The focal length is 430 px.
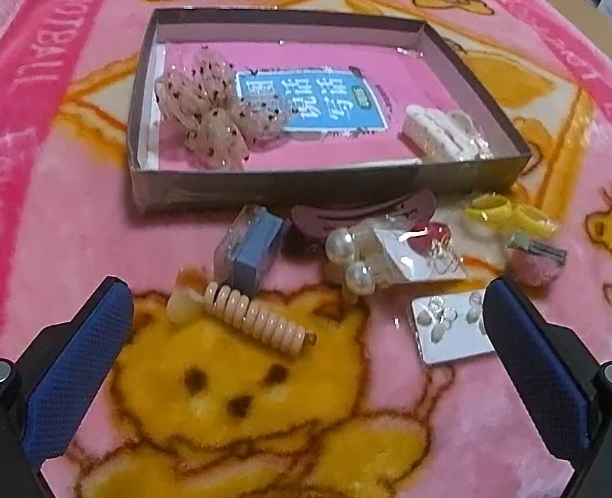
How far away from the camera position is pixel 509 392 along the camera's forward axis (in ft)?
0.770

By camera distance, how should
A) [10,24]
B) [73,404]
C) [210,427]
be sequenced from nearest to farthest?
[73,404] < [210,427] < [10,24]

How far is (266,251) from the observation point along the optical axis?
0.234 m

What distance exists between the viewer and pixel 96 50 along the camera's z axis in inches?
14.19

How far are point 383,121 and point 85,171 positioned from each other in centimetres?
24.8

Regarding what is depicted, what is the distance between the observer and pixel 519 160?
0.311 m

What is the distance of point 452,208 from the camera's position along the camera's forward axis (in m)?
0.315

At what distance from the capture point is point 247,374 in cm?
21.8

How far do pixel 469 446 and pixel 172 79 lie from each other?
0.999 feet

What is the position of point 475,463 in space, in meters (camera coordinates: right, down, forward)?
(0.096, 0.129, 0.216)

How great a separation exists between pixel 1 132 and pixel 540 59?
2.180 feet

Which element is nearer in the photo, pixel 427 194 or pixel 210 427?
pixel 210 427

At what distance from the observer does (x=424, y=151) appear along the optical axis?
337 millimetres

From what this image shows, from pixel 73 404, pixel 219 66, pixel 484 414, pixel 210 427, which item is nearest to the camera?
pixel 73 404

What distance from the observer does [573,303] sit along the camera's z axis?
0.276 m

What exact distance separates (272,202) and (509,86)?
350 millimetres

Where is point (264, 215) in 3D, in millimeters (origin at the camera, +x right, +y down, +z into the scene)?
(-24, -19, 248)

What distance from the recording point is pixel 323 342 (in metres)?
0.237

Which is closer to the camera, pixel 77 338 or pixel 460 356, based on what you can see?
pixel 77 338

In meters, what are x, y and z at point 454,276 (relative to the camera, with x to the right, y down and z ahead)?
(0.094, 0.020, 0.266)

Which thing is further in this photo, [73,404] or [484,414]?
[484,414]

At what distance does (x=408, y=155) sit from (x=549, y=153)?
0.173 metres

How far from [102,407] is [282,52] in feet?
1.180
